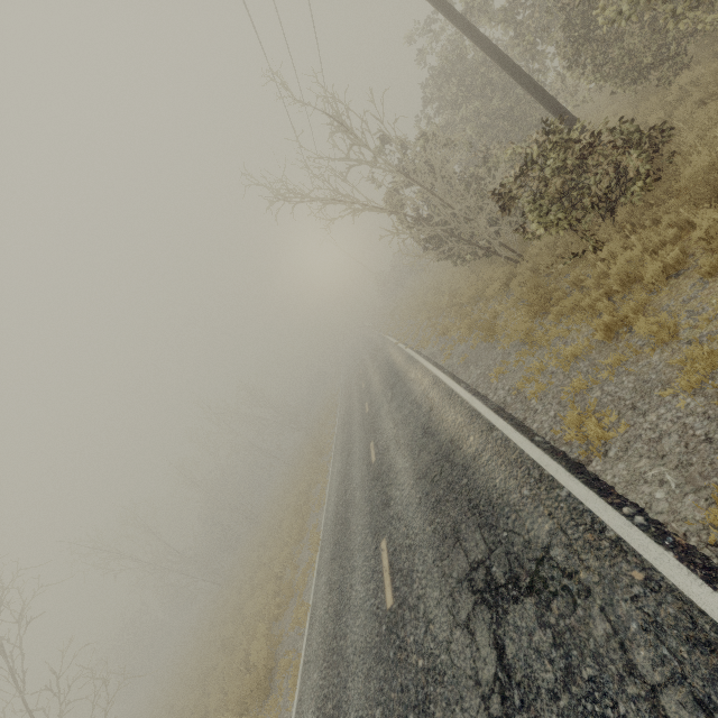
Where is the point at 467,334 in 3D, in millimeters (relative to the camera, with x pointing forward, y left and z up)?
(11586, -3494, 778)

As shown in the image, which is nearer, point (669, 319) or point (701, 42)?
point (669, 319)

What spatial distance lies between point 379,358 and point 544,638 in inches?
850

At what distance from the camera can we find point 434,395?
10.7m

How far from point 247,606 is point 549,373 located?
16.6 meters

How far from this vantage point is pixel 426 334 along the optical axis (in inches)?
675

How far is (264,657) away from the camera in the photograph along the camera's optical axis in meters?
10.5

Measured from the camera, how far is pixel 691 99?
24.2 ft

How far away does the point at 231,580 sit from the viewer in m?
26.2

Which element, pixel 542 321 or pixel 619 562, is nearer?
pixel 619 562

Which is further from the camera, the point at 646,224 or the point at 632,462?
the point at 646,224

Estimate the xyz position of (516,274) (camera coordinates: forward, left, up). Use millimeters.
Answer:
(10125, -4446, 2389)

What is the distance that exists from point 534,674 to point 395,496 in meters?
5.38

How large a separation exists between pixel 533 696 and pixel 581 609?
90 centimetres

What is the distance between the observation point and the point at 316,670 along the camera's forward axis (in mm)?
7398

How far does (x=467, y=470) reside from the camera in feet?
21.9

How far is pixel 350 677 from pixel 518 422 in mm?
5219

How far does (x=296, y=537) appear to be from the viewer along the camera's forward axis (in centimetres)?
1620

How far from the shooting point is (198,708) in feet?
42.8

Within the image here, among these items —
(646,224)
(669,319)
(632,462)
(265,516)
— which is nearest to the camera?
(632,462)

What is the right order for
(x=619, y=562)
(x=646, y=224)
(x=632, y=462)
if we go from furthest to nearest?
(x=646, y=224), (x=632, y=462), (x=619, y=562)

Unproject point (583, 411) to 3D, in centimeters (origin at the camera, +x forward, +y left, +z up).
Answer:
(523, -328, -76)
